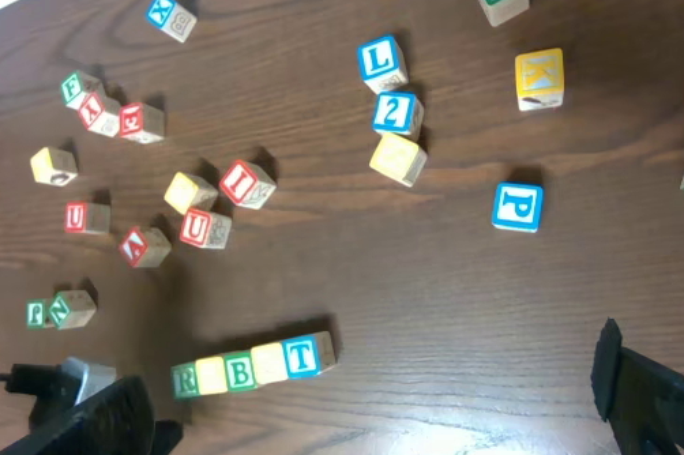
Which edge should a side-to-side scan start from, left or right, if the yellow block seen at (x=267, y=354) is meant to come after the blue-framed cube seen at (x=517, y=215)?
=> right
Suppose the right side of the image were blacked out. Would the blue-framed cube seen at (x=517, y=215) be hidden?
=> yes
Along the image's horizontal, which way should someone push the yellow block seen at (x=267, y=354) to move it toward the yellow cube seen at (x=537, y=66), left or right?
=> right
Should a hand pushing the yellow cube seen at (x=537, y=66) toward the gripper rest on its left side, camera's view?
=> no
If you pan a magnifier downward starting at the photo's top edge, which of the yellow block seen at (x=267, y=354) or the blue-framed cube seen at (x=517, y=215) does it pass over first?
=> the blue-framed cube
